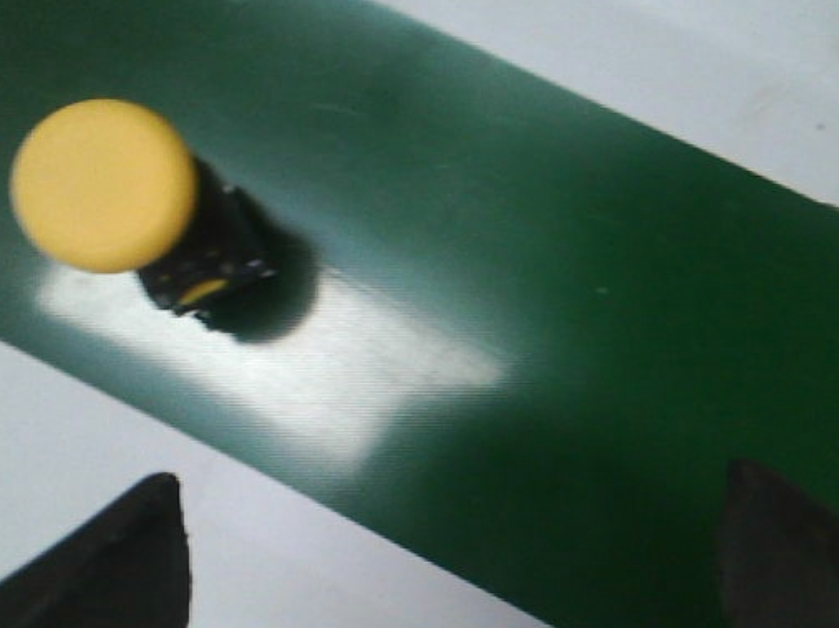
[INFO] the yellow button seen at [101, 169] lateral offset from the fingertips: left: 66 mm
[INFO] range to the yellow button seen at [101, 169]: 149 mm
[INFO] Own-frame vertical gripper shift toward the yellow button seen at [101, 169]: up
